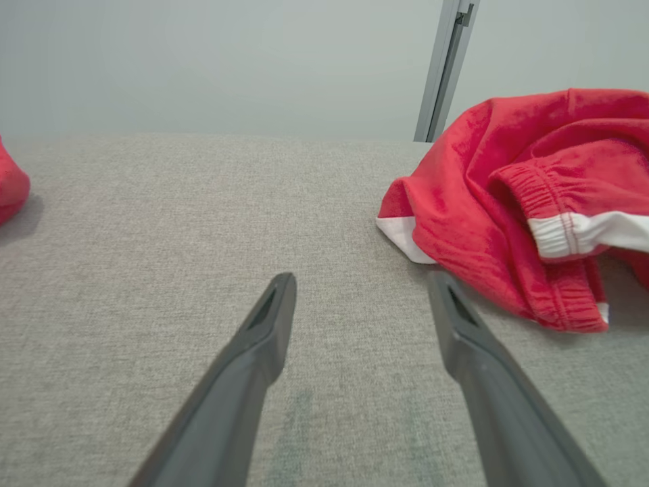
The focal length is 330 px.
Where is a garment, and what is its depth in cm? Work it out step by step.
Location: (566, 176)
Endpoints: (572, 89), (601, 330)
Apparent size = sqrt((601 - 572)^2 + (330 - 89)^2) = 243 px
Actual size: about 13.3 cm
Distance = focal length * actual size / apparent size = 330 * 13.3 / 243 = 18.1 cm
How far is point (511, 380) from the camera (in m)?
0.07
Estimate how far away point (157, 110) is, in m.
0.58
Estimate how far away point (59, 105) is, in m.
0.54
